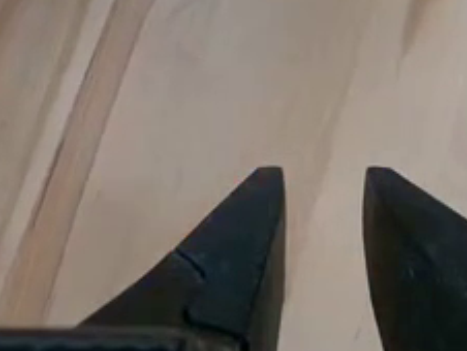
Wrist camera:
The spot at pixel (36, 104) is 0 mm above the table.
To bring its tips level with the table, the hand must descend 121 mm.
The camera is 228 mm above the table.
